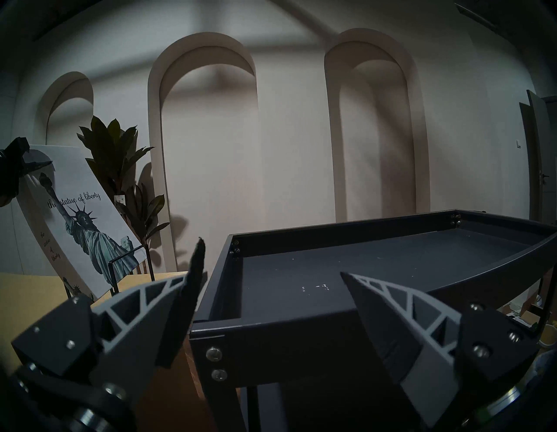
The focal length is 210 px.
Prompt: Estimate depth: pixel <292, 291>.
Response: roughly 0.31 m

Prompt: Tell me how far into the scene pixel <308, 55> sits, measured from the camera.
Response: roughly 1.41 m

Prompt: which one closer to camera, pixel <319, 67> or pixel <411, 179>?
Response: pixel <319, 67>

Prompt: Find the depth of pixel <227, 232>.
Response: roughly 1.71 m

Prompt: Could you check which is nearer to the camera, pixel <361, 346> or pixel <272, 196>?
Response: pixel <361, 346>

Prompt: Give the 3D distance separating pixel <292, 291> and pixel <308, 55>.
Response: roughly 1.69 m

